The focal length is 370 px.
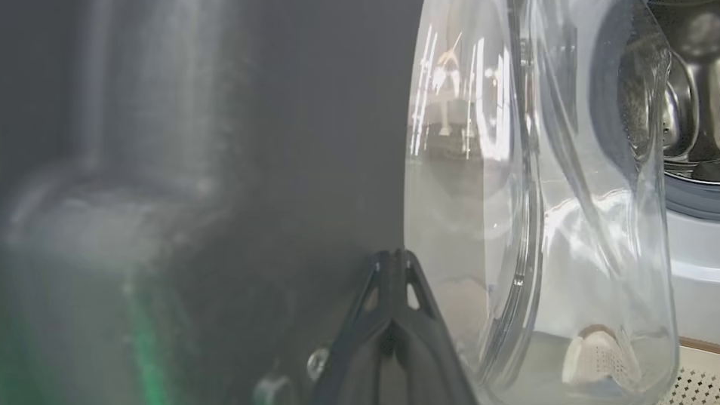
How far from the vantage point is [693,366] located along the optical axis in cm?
42.4

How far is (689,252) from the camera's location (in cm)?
40.5

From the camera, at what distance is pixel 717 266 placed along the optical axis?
1.289ft

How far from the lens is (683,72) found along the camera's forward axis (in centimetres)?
54.5

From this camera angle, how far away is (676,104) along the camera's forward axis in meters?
0.569

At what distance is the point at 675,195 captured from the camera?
38.5cm

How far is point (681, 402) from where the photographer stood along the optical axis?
44.1 cm

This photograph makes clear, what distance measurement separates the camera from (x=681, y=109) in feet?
1.877
